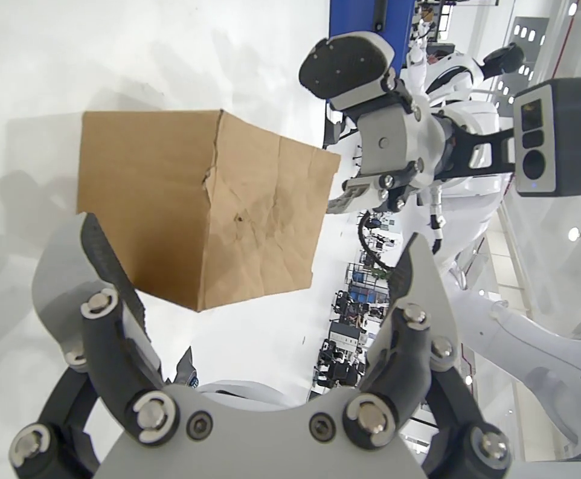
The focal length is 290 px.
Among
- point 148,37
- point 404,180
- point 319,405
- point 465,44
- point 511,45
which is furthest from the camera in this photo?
point 465,44

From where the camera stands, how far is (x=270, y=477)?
0.170ft

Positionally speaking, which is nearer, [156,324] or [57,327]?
[57,327]

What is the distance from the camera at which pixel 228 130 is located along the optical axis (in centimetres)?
10.7

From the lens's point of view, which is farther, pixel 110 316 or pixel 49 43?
pixel 49 43

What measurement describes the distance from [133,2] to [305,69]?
0.110 m

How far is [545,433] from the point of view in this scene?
15.421 feet

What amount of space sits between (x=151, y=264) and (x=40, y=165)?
69mm

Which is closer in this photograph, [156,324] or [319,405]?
[319,405]

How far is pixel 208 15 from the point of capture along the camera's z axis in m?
0.196

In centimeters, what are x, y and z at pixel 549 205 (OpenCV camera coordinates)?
(550.2, -71.8, 636.6)

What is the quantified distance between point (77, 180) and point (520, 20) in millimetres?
8060

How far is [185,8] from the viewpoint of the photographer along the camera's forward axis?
0.173 m

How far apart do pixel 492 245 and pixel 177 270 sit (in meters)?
8.429

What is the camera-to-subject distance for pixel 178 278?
115 millimetres

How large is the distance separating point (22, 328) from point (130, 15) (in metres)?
0.171

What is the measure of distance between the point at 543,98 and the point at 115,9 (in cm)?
23.9

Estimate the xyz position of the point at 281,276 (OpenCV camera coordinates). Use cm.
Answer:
(-0.5, 2.0, 15.6)

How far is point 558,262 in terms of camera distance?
6054 millimetres

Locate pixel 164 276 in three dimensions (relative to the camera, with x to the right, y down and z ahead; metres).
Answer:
(-0.053, 0.016, 0.117)

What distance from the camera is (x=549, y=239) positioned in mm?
6307

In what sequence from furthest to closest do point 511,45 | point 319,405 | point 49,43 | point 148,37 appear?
1. point 511,45
2. point 148,37
3. point 49,43
4. point 319,405

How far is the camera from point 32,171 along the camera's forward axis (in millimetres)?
111
